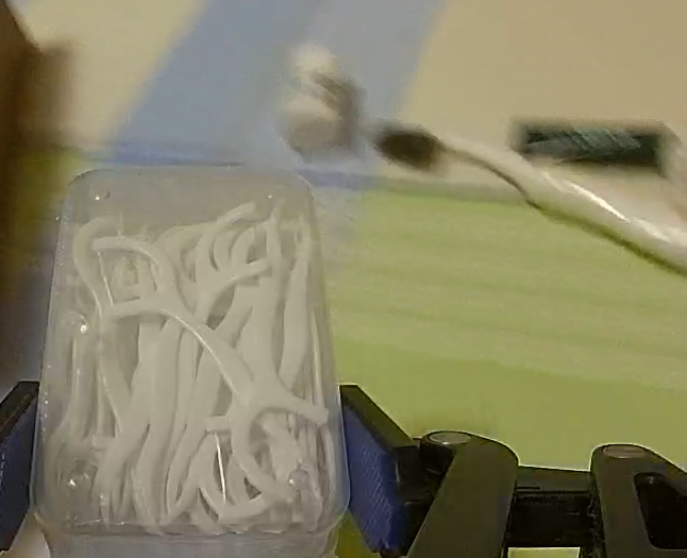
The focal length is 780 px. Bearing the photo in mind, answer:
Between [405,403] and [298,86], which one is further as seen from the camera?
[298,86]

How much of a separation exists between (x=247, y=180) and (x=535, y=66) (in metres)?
0.247

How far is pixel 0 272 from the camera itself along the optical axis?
34.9 centimetres

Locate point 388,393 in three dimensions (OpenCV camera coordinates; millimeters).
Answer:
(17, 41, 282)

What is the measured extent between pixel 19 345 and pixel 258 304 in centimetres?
22.0

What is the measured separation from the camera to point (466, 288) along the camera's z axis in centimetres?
30.2

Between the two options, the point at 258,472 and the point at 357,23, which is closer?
the point at 258,472

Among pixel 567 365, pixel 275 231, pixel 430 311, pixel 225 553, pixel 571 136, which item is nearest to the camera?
pixel 225 553

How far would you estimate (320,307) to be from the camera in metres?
0.145

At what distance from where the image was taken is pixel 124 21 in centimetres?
45.4

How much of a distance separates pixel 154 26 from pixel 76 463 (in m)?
0.375

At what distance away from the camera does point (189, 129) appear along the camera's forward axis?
1.258ft

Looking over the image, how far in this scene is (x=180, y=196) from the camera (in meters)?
0.154

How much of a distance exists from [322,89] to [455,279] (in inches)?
4.15

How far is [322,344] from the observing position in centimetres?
14.0

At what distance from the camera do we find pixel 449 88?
365 millimetres

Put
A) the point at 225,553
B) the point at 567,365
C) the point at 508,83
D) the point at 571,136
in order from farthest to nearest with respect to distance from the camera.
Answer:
the point at 508,83
the point at 571,136
the point at 567,365
the point at 225,553

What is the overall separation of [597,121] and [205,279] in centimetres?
24.7

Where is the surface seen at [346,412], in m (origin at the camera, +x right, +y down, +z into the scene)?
(0.001, 0.022, 0.131)

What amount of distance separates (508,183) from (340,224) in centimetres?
7.3

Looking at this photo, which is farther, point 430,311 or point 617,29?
point 617,29

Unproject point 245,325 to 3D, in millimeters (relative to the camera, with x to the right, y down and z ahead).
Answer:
(-17, 8, 139)

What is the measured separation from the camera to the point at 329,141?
348 millimetres
